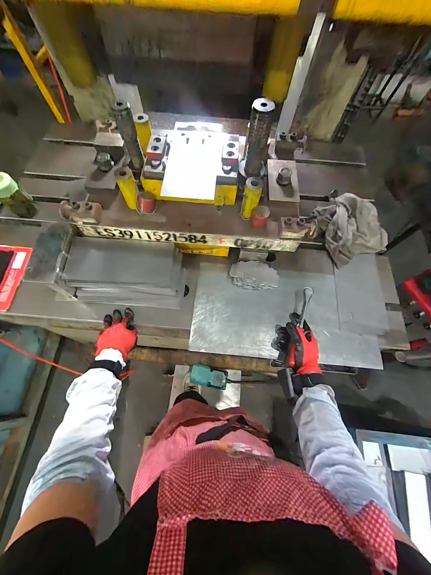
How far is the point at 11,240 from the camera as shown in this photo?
0.734m

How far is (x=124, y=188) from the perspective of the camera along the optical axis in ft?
1.759

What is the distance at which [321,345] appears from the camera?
0.611 meters

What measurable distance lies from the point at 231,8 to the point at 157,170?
432 millimetres

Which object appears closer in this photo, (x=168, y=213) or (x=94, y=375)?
(x=94, y=375)

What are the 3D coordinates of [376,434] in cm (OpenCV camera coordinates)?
(58.2, 53.1, 82.2)

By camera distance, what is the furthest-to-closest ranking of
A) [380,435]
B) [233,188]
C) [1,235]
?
[380,435], [1,235], [233,188]

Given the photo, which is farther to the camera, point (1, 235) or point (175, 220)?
point (1, 235)

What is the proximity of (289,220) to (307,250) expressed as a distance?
0.201 metres

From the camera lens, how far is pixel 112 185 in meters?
0.598

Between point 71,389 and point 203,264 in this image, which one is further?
point 203,264

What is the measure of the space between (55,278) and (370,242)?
884 mm

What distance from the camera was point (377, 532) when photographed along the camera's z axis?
0.178 meters

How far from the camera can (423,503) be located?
1.015 m

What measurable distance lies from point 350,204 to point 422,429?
4.574 ft

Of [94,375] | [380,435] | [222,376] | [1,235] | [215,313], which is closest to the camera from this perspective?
[94,375]

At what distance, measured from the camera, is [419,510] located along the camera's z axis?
39.69 inches

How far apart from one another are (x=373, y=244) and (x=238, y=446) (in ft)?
2.266

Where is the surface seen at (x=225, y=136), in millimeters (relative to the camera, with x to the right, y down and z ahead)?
(25, -390, 587)

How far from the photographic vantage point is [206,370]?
1253mm

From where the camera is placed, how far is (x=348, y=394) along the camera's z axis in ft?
5.281

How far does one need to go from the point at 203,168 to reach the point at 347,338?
0.575 m

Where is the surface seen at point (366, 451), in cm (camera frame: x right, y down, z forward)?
(74.6, 80.8, 112.0)
